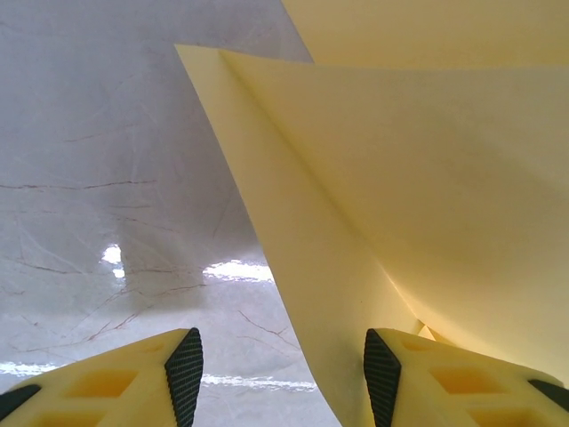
Give me the range from the camera to point <212, 214>.
Close to 9.5 cm.
Give me the range from the camera to point <229, 294>.
Close to 10.5 cm.
Give me the range from the camera to point <172, 20>.
Close to 7.6 cm.
Give me the range from the camera to point <258, 314>.
Close to 11.0 cm.
Give me the range from the camera to point <106, 241>.
Close to 9.2 cm.
Give me the range from the camera to point <353, 400>.
Close to 9.7 cm.
